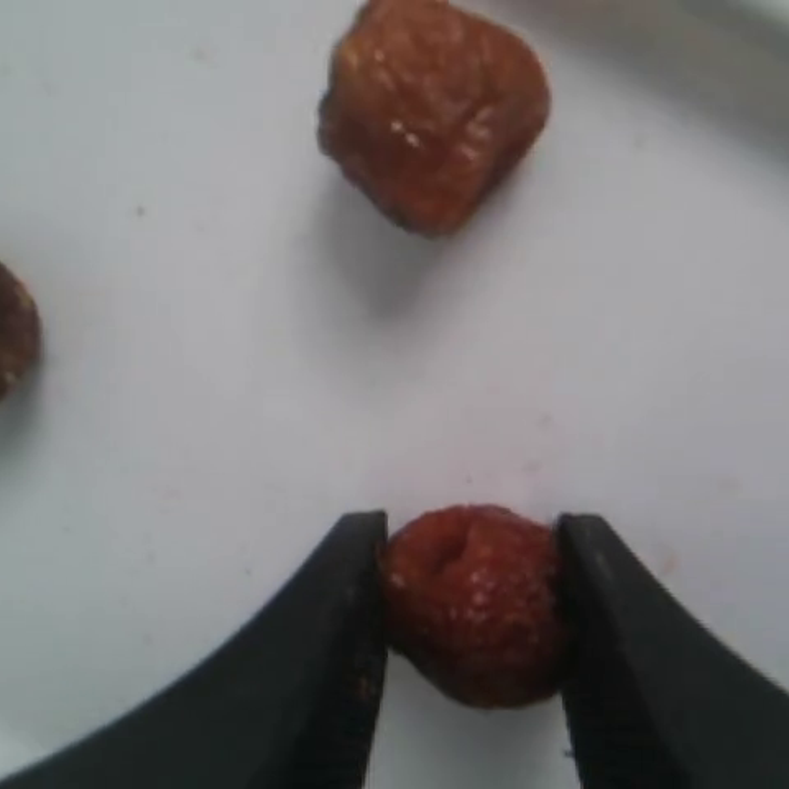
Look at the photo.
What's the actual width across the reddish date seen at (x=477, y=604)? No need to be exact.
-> 2cm
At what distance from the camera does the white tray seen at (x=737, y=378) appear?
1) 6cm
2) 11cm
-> 2) 11cm
